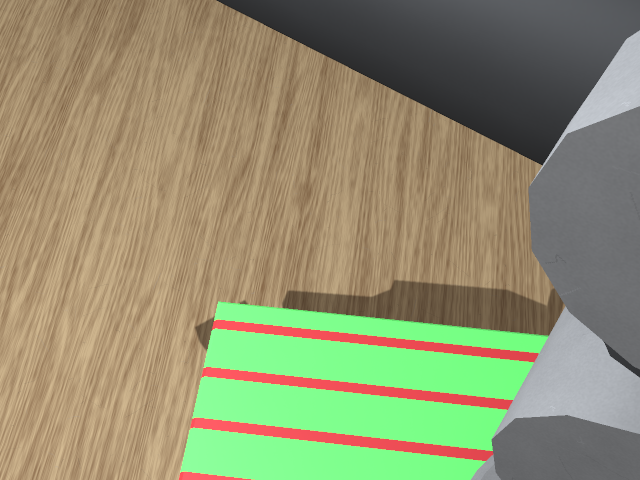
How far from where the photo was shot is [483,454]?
18.42 inches

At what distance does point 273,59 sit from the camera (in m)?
1.58

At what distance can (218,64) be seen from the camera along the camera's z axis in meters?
1.58

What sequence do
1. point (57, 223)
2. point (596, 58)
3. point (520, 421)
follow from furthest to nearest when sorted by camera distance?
1. point (57, 223)
2. point (520, 421)
3. point (596, 58)

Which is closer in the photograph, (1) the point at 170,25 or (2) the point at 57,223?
(2) the point at 57,223

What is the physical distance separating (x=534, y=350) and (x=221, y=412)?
0.16 metres

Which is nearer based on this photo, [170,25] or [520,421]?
[520,421]

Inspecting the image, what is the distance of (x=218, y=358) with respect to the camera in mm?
500

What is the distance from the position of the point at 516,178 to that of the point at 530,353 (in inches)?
37.85

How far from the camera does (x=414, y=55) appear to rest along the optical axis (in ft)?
0.74

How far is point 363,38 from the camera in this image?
9.22 inches

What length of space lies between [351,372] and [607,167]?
0.33m

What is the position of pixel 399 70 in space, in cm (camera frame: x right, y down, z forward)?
(1.9, -4.0, 23.4)

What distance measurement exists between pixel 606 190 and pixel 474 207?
1.23 meters

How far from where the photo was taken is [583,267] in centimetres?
20.3

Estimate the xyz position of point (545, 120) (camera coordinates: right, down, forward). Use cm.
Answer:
(4.8, -2.5, 20.9)

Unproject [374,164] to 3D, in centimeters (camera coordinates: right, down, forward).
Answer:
(8.0, -11.1, 145.1)

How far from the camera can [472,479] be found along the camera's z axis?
1.402 ft

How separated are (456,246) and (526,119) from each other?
1159 mm

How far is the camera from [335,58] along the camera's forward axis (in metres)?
0.25

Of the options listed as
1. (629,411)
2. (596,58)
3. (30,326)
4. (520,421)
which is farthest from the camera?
(30,326)

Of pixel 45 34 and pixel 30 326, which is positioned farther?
pixel 45 34

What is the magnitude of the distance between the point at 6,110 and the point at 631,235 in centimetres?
145.3
